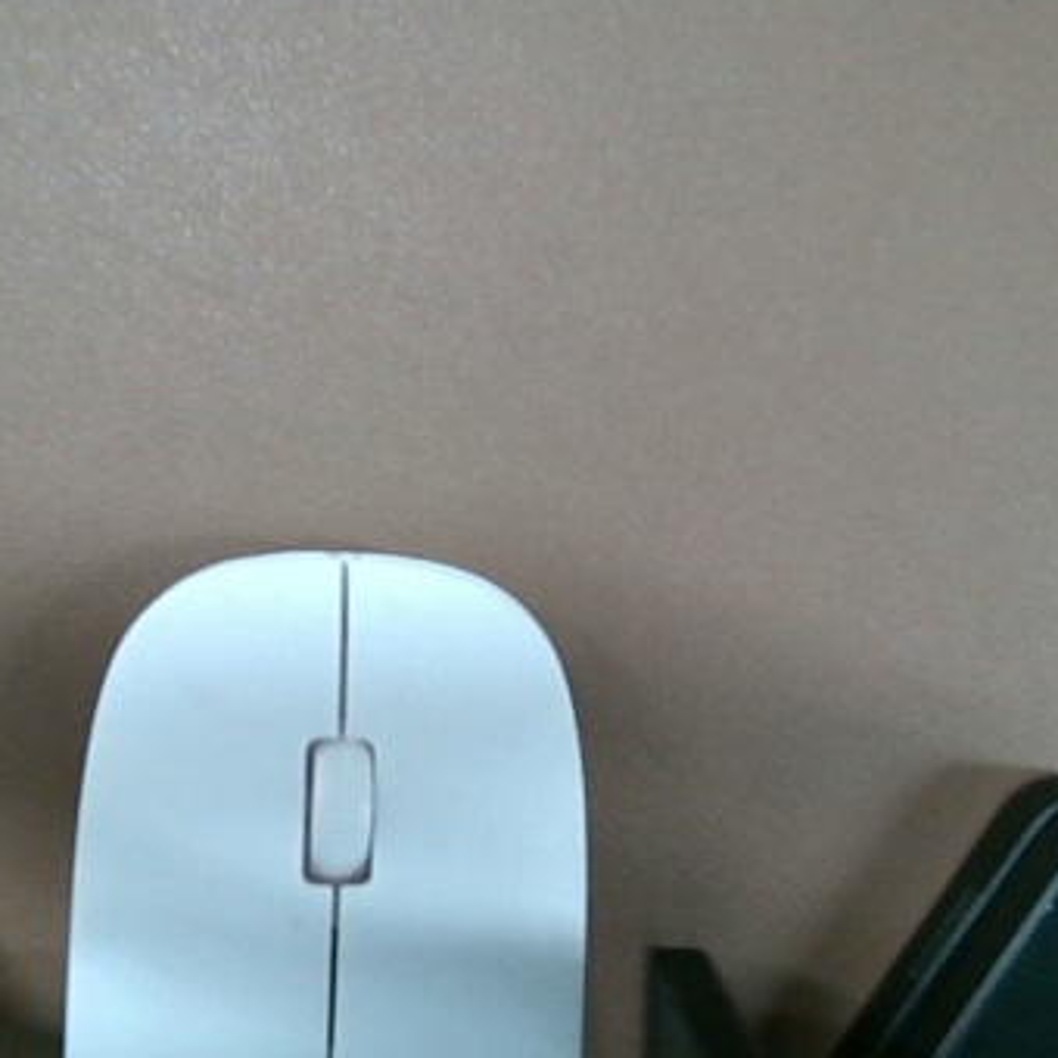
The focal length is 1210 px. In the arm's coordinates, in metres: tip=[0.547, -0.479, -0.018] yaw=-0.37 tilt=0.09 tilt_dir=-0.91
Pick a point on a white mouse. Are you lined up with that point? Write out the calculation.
White mouse: at (328, 900)
Where the gripper would land: (307, 979)
Error right in the picture: about 0.002 m
Error up in the picture: about 0.024 m
Picture right, in the arm's axes = (cos(yaw), sin(yaw)) = (cos(-0.37), sin(-0.37)) = (0.932, -0.362)
Picture up, in the arm's axes = (-sin(yaw), cos(yaw)) = (0.362, 0.932)
Move = error right * picture right + error up * picture up = 0.002 * (0.932, -0.362) + 0.024 * (0.362, 0.932) = (0.011, 0.022) m
Goal = tip + move = (0.547, -0.479) + (0.011, 0.022) = (0.558, -0.457) m
Length of the move = sqrt(0.011^2 + 0.022^2) = 0.025 m
Lined up (within 0.02 m)? 0.025 >= 0.02, so no
